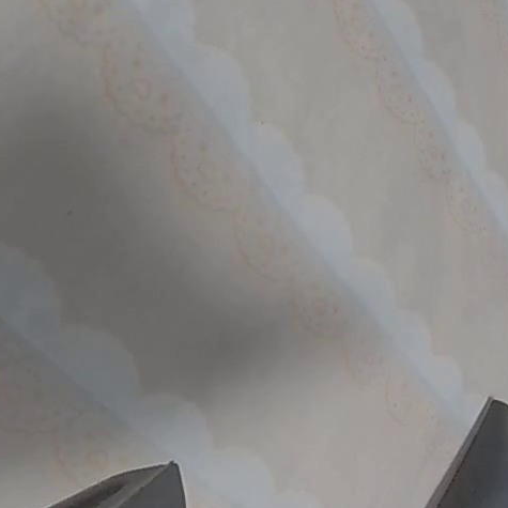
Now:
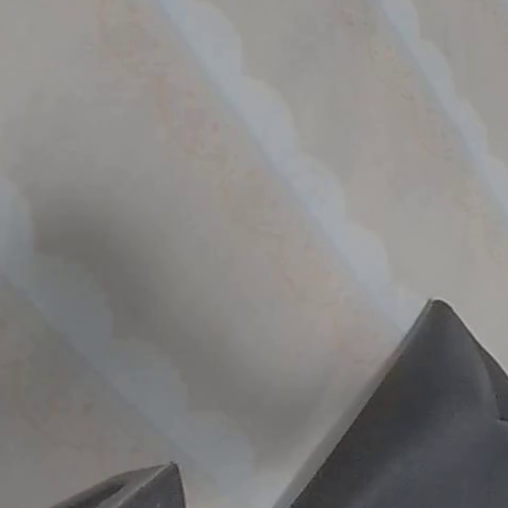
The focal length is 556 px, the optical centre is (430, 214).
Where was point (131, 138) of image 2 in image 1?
[274, 339]
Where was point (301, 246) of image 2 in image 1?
[400, 386]
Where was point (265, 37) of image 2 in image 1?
[368, 216]
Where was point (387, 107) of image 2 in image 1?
[461, 247]
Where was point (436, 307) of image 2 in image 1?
[494, 405]
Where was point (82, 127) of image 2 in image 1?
[237, 342]
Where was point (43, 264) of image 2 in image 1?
[220, 458]
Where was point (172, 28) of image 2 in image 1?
[295, 230]
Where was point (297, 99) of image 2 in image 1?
[394, 264]
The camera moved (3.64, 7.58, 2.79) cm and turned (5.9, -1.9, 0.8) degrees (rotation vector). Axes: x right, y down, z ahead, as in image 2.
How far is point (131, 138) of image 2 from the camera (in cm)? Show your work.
Same point in image 1: (274, 339)
Lens distortion: too large to triangulate
Estimated depth ≈ 13.4 cm
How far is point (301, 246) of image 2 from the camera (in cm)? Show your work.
Same point in image 1: (400, 386)
Lens distortion: small
With the camera's turn undone = (400, 386) rotated by (-5.9, 1.9, -0.8) degrees = (421, 451)
Parallax in y = 451 - 246 = 205 px
Pixels from centre = 451 - 214 = 237 px
Depth = (focal length * move down - pixels from centre * move ahead) / parallax = (556 * 7.58 - 237 * 2.79) / 205 = (4214.48 - 661.23) / 205 = 3553.25 / 205 = 17.3 cm
